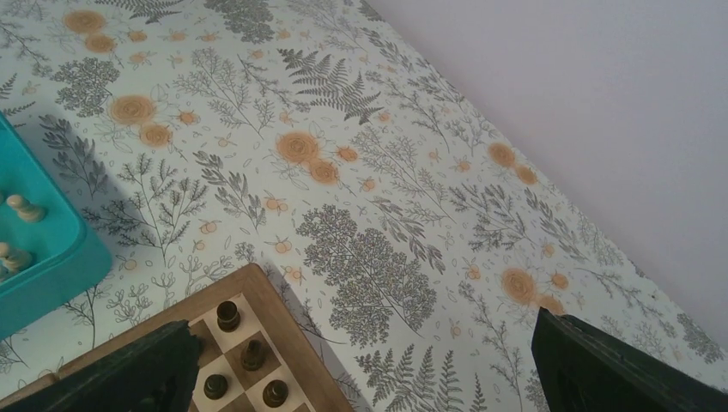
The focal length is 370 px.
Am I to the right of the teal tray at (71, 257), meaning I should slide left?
yes
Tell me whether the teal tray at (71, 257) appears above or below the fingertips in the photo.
above
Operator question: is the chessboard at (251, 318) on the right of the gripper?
no
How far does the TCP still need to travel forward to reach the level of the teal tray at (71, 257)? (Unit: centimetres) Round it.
approx. 13 cm
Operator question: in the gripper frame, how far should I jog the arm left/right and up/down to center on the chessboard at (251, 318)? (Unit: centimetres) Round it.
left by 9 cm, then down by 12 cm
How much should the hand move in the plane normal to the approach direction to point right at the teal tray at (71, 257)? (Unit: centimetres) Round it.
left by 21 cm, then down by 6 cm
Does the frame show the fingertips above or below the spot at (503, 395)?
above
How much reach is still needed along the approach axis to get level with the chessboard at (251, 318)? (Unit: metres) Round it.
approx. 0.14 m
